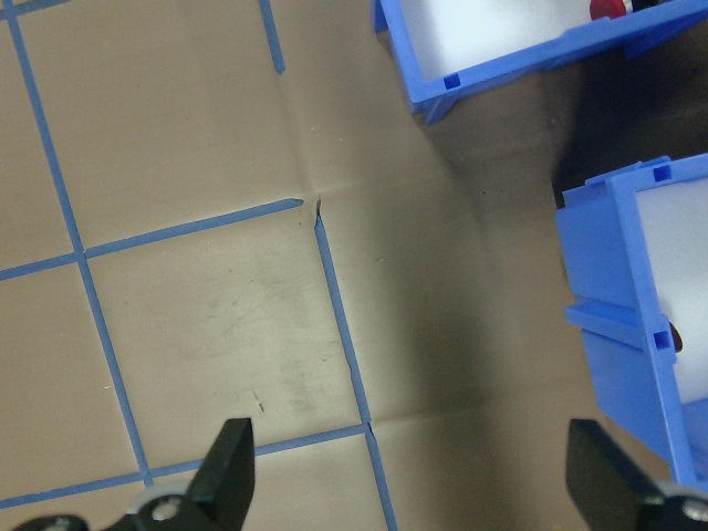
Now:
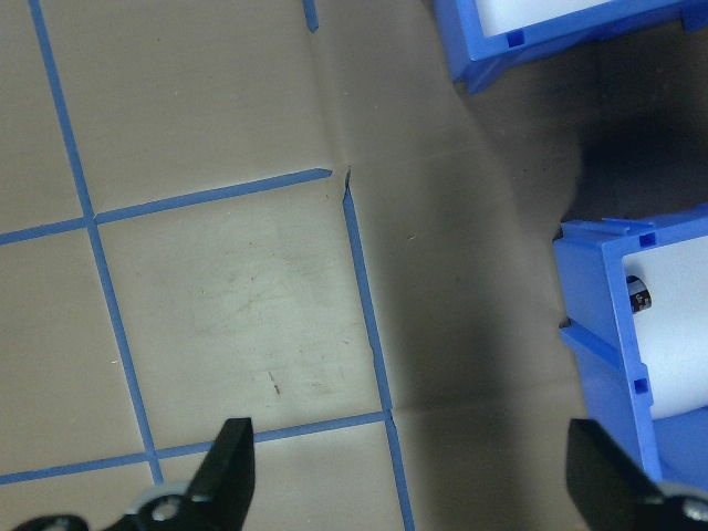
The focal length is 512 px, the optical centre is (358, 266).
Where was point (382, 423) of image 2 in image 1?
[362, 435]
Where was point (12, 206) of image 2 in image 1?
[7, 244]
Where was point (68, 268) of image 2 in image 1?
[61, 300]
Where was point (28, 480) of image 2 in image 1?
[29, 503]
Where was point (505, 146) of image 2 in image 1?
[463, 171]
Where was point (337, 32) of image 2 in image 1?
[303, 72]
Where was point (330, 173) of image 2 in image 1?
[301, 202]
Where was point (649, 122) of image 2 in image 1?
[598, 143]
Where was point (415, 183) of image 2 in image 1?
[382, 208]
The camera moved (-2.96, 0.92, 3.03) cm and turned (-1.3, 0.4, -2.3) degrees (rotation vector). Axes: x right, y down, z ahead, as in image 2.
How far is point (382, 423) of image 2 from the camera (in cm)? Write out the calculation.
Match in image 1: (362, 435)
Lens distortion: small
Corrected for the turn = (362, 435) rotated by (1.3, -0.4, 2.3) degrees = (352, 422)
Shift in x = 352 - 382 = -30 px
Pixels from centre = 352 - 358 = -6 px
Depth = (focal length * move right - pixels from centre * move ahead) / shift = (512 * (-2.96) - (-6) * 3.03) / (-30) = (-1515.52 - (-18.18)) / (-30) = -1497.34 / (-30) = 49.9 cm
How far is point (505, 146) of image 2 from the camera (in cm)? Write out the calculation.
Match in image 1: (463, 171)
Lens distortion: small
Corrected for the turn = (463, 171) rotated by (1.3, -0.4, 2.3) degrees = (464, 163)
Shift in x = 464 - 505 = -41 px
Pixels from centre = 464 - 358 = 106 px
Depth = (focal length * move right - pixels from centre * move ahead) / shift = (512 * (-2.96) - 106 * 3.03) / (-41) = (-1515.52 - 321.18) / (-41) = -1836.7 / (-41) = 44.8 cm
